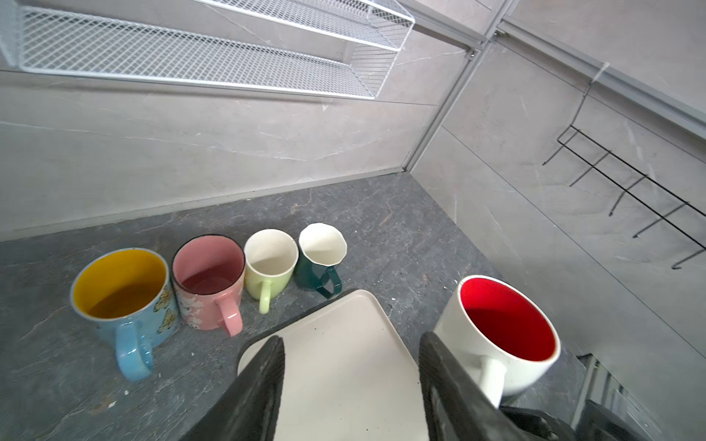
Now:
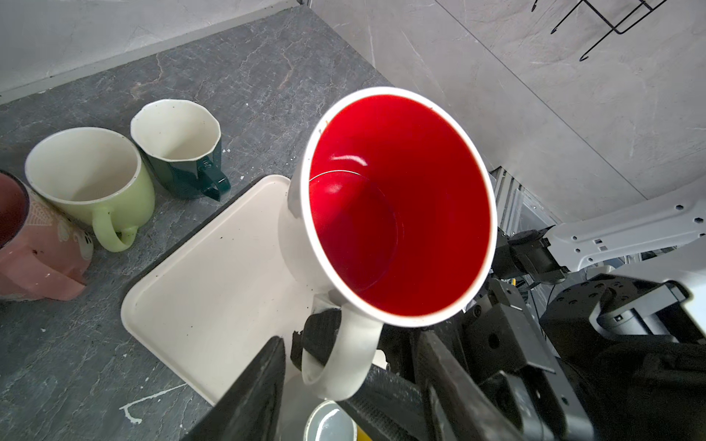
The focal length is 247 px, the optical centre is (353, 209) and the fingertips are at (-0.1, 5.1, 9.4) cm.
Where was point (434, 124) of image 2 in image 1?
[520, 301]
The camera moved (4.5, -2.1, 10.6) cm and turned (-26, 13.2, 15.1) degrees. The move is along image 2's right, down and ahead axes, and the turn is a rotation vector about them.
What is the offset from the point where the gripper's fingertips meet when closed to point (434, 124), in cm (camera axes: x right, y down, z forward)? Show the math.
Match in image 1: (520, 301)
Lens distortion: small, but non-square pixels can throw off triangulation
Depth by eye ≈ 11.0 cm
Right of the camera ≈ 3.6 cm
Down from the camera ≈ -3.5 cm
From the fingertips = (right, down, depth) - fingertips = (3.6, -3.5, 11.0) - (-0.1, 5.1, 9.4) = (3.7, -8.6, 1.6) cm
Would closing now pinch that exact spot? no
